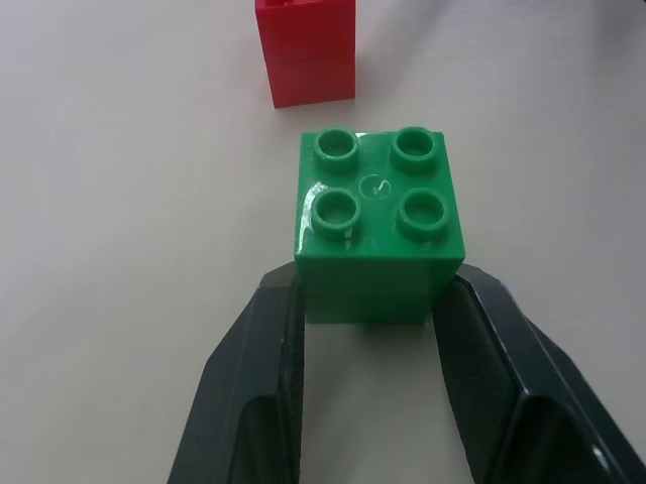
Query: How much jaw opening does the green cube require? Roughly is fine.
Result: 3 centimeters
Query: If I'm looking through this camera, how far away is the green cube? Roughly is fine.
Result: 8 centimeters
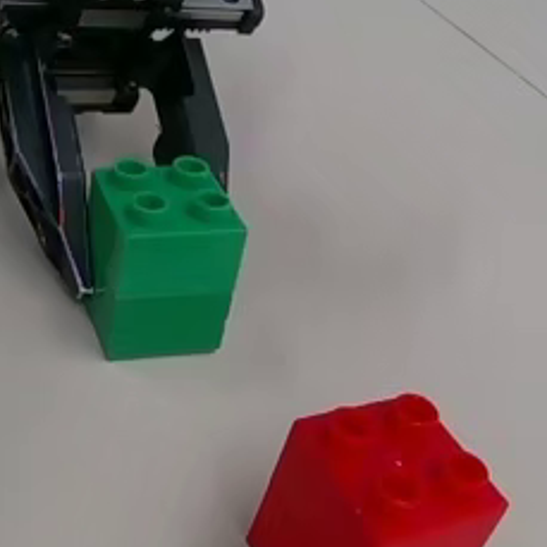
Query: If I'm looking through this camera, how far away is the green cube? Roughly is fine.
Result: 22 centimeters
